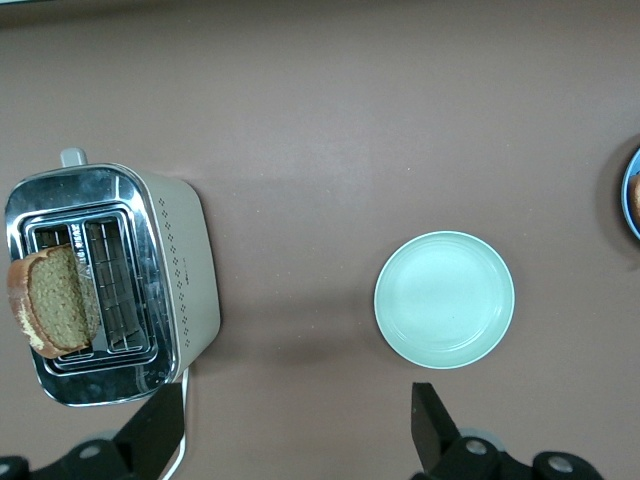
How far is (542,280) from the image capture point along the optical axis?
56.6 cm

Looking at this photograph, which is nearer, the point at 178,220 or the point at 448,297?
the point at 178,220

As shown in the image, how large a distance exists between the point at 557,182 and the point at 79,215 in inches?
23.95

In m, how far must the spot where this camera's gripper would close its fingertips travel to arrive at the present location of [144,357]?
0.294

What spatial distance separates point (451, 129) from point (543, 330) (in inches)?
12.84

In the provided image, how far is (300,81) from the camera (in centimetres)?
55.0

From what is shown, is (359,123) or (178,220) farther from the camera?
(359,123)

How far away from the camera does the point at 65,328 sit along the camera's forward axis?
1.227ft

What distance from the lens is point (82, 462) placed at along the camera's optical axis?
99mm

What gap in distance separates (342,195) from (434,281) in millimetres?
183

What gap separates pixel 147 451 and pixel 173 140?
20.23 inches

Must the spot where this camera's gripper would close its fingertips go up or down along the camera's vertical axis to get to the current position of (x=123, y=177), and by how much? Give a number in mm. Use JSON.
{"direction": "up", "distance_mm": 128}

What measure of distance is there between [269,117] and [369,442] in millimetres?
507

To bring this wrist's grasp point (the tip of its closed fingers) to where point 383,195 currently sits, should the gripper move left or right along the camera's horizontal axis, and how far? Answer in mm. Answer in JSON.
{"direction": "right", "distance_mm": 97}

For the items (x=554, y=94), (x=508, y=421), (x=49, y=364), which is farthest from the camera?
(x=508, y=421)

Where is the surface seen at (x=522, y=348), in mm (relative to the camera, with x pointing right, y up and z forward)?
(297, -156, 573)

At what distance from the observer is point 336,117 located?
1.814 ft

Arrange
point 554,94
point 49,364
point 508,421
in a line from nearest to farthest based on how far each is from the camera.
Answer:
1. point 49,364
2. point 554,94
3. point 508,421

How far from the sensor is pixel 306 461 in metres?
0.591

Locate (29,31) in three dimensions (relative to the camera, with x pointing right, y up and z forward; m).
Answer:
(-0.418, 0.303, 0.549)

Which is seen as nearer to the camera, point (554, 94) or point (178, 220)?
point (178, 220)

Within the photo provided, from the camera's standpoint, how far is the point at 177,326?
408 millimetres

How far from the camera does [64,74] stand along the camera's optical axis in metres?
0.553

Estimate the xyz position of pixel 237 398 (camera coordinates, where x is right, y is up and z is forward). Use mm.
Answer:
(-130, -234, 585)

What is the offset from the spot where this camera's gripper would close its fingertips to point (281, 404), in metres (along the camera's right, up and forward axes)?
(-0.053, -0.181, 0.421)

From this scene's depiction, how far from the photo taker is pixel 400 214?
562 mm

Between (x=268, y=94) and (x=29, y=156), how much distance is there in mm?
363
